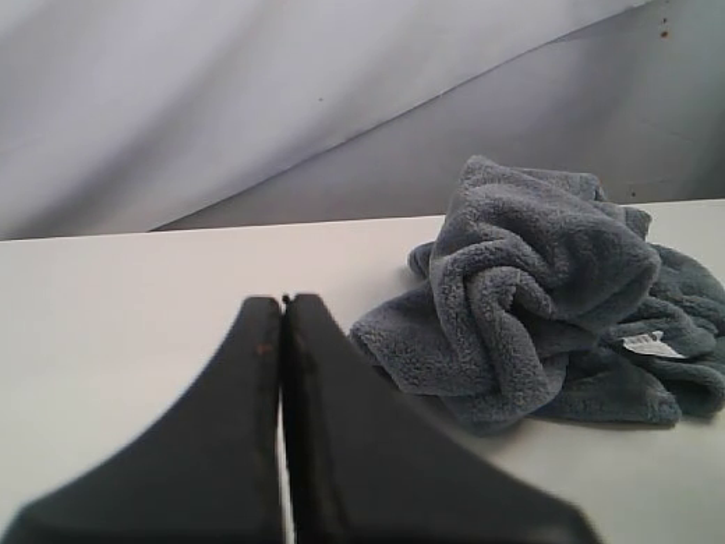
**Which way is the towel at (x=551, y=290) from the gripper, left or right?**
Hmm, right.

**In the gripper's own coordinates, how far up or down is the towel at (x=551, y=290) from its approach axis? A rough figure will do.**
You'd move 3 in down.

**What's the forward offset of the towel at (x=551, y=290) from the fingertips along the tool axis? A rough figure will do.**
7 in more.

